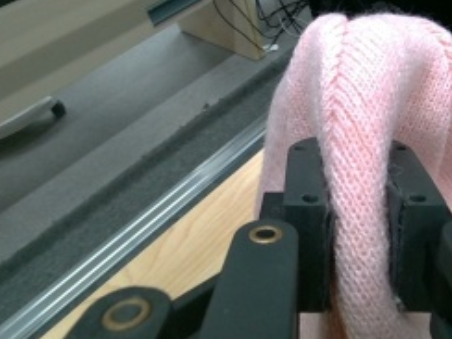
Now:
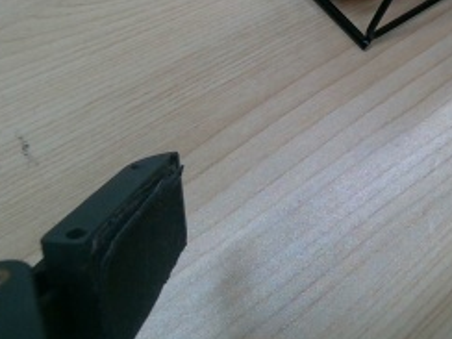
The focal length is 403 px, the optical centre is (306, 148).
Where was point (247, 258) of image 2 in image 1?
out of view
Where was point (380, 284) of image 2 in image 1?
out of view
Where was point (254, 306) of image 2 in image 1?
out of view
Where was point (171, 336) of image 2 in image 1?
out of view
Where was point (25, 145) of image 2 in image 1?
out of view
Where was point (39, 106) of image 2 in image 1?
out of view
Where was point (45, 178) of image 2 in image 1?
out of view
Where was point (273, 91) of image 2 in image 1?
out of view
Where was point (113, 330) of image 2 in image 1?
on the gripper
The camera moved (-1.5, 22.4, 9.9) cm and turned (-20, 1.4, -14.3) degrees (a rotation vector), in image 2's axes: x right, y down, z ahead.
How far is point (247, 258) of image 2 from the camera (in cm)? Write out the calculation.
In image 1: out of view, so can't triangulate
Estimated depth ≈ 14.2 cm
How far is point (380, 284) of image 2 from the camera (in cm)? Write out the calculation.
In image 1: out of view, so can't triangulate
Estimated depth ≈ 13.9 cm
